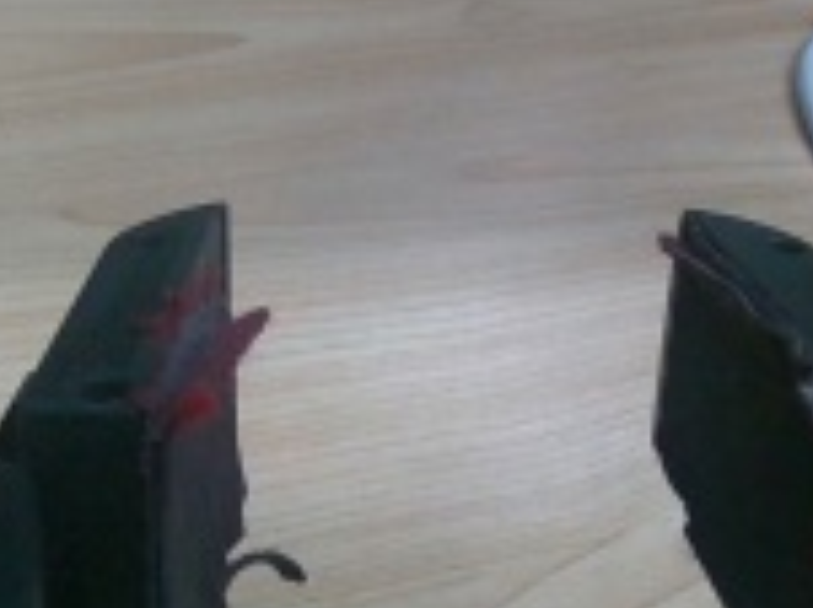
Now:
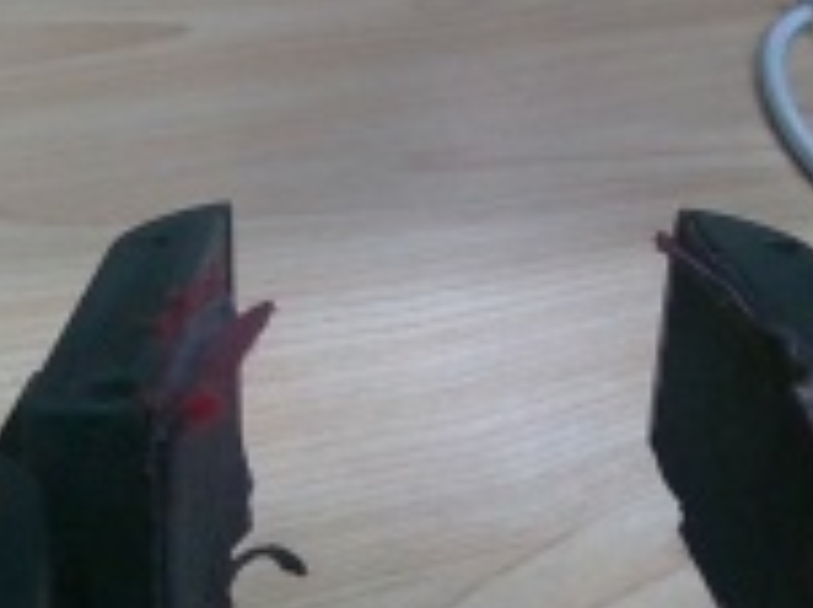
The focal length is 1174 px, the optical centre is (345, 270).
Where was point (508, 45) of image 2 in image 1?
[553, 58]
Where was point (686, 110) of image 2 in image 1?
[725, 124]
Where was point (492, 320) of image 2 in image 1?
[542, 327]
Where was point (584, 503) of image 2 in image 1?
[634, 504]
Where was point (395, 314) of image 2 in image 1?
[449, 320]
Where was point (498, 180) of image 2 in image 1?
[545, 190]
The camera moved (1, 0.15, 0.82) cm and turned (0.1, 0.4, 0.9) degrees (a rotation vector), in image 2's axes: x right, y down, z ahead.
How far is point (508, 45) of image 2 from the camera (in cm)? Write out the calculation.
In image 1: (553, 58)
Lens distortion: small
Without the rotation = (553, 58) rotated by (-0.1, -0.4, -0.9) degrees = (541, 57)
Parallax in x = 541 - 508 = 33 px
Pixels from centre = 541 - 345 = 196 px
Depth = (focal length * move right - pixels from centre * move ahead) / parallax = (1174 * 1 - 196 * 0.82) / 33 = (1174 - 160.72) / 33 = 1013.28 / 33 = 30.7 cm
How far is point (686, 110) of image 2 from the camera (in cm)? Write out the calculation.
In image 1: (725, 124)
Lens distortion: small
Without the rotation = (725, 124) rotated by (-0.1, -0.4, -0.9) degrees = (714, 121)
Parallax in x = 714 - 686 = 28 px
Pixels from centre = 714 - 345 = 369 px
Depth = (focal length * move right - pixels from centre * move ahead) / parallax = (1174 * 1 - 369 * 0.82) / 28 = (1174 - 302.58) / 28 = 871.42 / 28 = 31.1 cm
